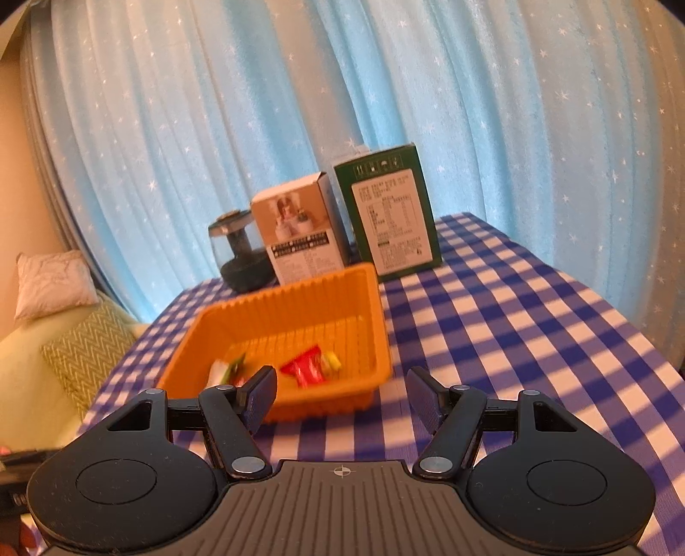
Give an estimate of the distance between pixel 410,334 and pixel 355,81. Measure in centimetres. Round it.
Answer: 65 cm
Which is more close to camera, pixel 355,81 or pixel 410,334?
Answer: Pixel 410,334
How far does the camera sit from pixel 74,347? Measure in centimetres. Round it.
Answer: 93 cm
